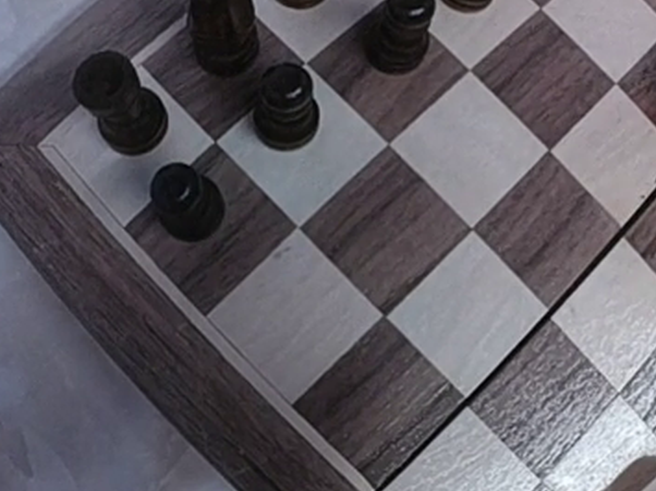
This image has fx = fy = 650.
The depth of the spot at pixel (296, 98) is 13.5 cm.
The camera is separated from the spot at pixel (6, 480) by 16.8 cm.
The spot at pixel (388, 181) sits 15.9 cm from the camera.
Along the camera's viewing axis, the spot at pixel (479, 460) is 15.1 cm out.
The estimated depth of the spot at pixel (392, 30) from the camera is 14.5 cm.
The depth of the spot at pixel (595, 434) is 15.3 cm.
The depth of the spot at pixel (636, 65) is 16.8 cm.
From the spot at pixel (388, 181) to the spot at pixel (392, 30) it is 3.7 cm.
